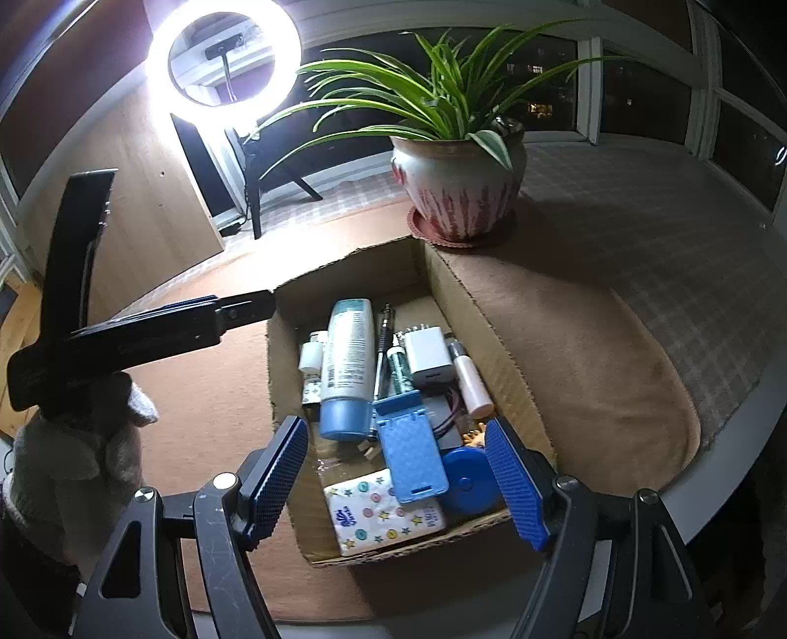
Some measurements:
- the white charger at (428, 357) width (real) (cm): 3.5
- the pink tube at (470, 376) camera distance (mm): 236
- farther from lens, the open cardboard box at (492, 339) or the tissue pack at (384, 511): open cardboard box
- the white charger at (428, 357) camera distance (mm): 246
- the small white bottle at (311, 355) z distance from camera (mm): 279
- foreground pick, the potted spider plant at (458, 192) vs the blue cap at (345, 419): blue cap
